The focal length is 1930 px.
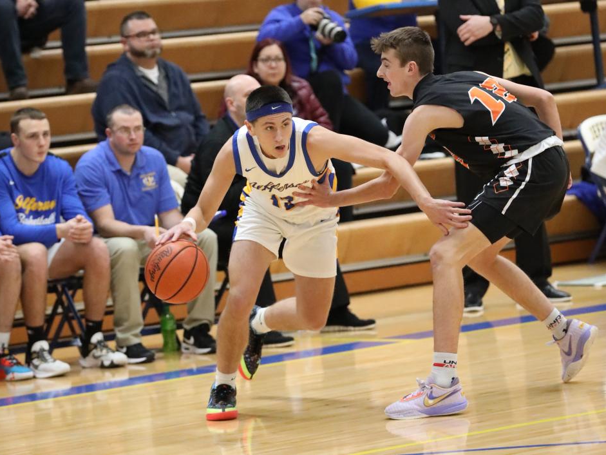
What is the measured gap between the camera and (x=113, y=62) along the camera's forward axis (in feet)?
51.6

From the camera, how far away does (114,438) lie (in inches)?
320

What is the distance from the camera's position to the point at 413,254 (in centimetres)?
1652

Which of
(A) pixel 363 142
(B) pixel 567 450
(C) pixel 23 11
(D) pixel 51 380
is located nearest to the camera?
(B) pixel 567 450

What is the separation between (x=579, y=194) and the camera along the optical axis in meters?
17.4

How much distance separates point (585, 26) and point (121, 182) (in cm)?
918

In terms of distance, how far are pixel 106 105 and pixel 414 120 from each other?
6469 mm

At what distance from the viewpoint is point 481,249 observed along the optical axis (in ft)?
27.0

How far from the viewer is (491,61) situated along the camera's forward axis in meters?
13.5

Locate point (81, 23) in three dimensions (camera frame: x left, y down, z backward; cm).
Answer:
(186, -172, -1628)

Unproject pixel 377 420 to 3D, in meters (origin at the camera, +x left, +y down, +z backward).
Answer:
(-0.31, 0.80, -7.98)

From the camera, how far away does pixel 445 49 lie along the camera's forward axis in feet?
45.4

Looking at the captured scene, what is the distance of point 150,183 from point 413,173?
5253 mm

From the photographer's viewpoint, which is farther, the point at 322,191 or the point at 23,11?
the point at 23,11

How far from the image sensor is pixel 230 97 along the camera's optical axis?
12.9 m

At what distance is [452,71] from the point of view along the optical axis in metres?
13.5

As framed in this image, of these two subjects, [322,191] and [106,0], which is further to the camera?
[106,0]

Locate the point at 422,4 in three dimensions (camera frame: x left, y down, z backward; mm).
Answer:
(-1009, -1889, -16375)

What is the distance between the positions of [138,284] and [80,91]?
14.4 feet

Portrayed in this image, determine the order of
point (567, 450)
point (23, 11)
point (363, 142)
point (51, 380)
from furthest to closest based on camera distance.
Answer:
point (23, 11) > point (51, 380) > point (363, 142) > point (567, 450)

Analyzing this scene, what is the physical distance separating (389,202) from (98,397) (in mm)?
7364

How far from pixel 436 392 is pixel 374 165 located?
101 cm

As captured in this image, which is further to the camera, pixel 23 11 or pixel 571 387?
pixel 23 11
